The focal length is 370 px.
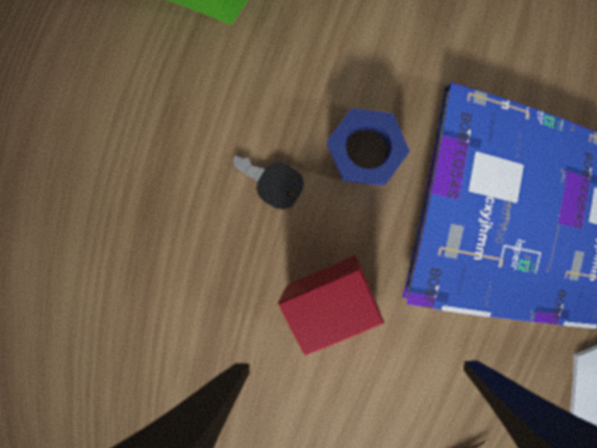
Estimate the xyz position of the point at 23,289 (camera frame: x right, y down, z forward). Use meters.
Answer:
(-0.225, 0.054, 0.242)

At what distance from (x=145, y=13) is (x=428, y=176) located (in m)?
0.22

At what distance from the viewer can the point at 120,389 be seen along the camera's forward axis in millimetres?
239

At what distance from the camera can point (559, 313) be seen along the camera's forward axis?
0.19 m

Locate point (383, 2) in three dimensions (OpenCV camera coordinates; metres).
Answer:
(0.050, -0.139, 0.199)

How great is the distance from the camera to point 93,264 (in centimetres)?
23.2

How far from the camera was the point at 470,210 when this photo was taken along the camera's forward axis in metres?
0.19

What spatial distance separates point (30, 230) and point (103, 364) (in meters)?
0.12

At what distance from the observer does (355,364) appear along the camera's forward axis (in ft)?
0.72

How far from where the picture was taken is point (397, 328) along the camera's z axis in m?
0.21

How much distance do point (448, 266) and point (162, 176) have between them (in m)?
0.18

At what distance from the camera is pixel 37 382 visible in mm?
249

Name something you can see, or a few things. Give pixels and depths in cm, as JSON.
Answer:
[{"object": "block", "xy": [330, 306], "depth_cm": 17.8}, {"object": "key", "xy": [273, 182], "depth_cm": 21.1}, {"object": "nut", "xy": [369, 124], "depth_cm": 19.0}, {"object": "book", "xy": [534, 219], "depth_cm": 18.7}]

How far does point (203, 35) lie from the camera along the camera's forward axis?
0.695ft
